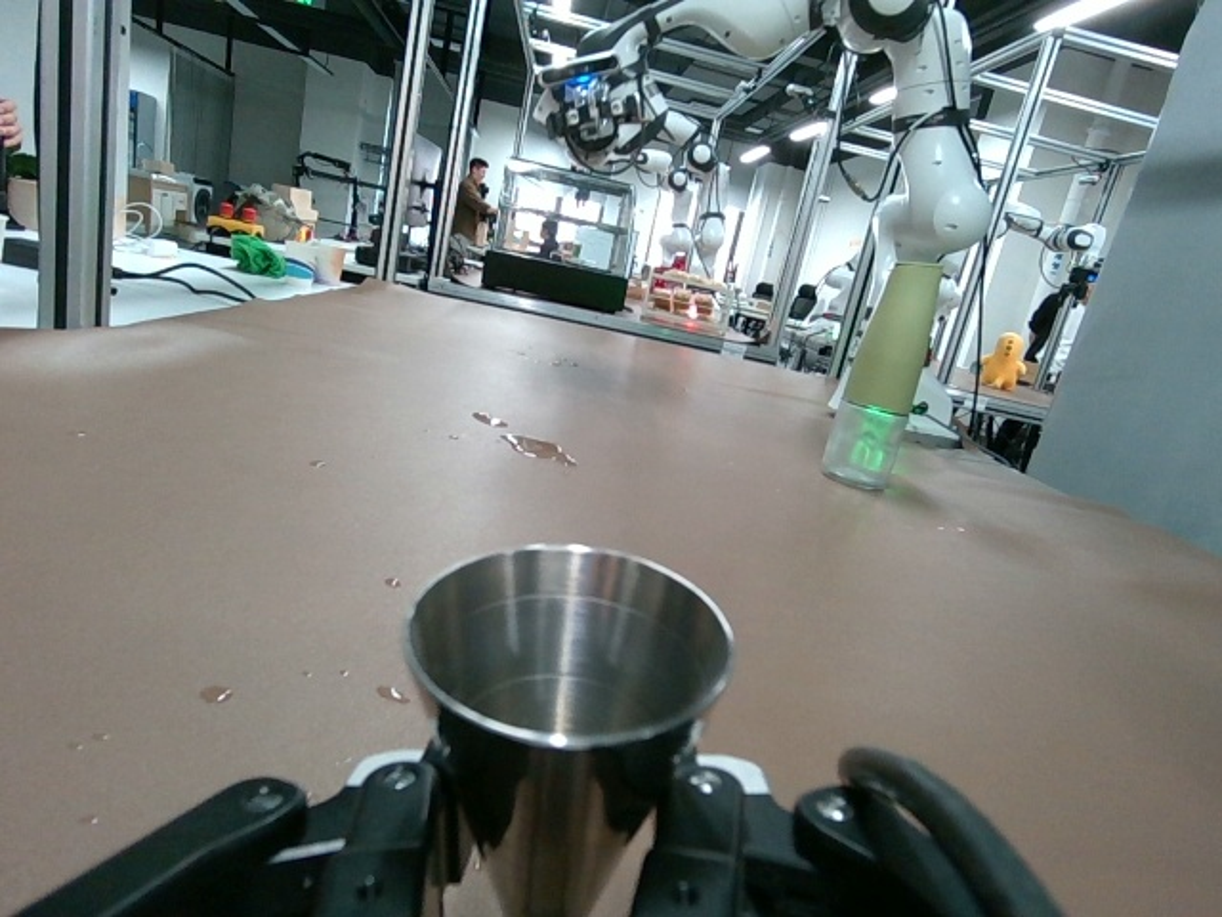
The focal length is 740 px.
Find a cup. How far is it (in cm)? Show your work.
Pixel: (569, 663)
Opposite edges: (534, 547), (633, 834)
Size in the image = √((633 - 534)² + (834 - 547)²) = 304 px
Physical size ≈ 5.4 cm
Depth = focal length · physical size / size in the image = 740 · 5.4 / 304 = 13.1 cm
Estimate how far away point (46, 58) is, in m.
0.584
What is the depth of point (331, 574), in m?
0.354
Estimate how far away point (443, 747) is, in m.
0.122
